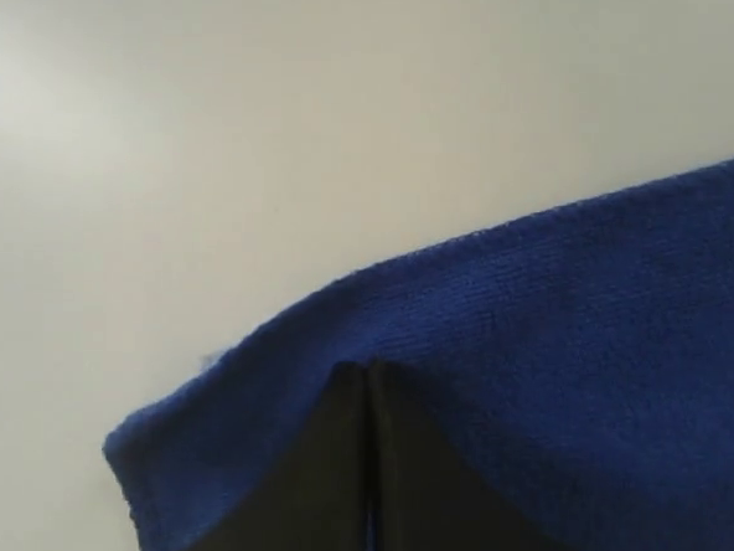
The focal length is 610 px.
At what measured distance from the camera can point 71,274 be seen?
15.5cm

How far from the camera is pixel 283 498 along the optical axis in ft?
0.241

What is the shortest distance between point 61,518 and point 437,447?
109mm

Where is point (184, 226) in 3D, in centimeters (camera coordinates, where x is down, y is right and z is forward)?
(-1.2, -4.5, 14.8)

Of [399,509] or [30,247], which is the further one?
[30,247]

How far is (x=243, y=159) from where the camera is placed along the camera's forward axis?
0.145m

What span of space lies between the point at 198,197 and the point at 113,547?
3.29 inches

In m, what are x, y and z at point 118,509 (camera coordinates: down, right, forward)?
(0.054, -0.058, 0.146)

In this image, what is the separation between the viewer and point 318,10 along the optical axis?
143mm

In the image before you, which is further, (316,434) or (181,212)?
(181,212)

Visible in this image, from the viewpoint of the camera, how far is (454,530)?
0.067m

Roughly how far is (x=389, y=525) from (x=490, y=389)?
0.183ft

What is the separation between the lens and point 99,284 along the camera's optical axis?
6.03 inches

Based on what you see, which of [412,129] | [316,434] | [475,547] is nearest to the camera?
[475,547]

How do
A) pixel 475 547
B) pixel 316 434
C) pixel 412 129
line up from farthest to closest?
pixel 412 129 > pixel 316 434 > pixel 475 547

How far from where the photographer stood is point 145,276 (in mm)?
150

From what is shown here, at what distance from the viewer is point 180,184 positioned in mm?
149

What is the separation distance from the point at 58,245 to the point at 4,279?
17mm

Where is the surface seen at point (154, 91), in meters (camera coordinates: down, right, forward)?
(-0.046, -0.054, 0.152)

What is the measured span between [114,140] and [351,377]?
0.092 metres

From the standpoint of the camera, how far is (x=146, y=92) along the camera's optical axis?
0.152 metres

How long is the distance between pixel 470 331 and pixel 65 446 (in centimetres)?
10.3

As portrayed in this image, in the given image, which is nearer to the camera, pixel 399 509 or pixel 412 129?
pixel 399 509
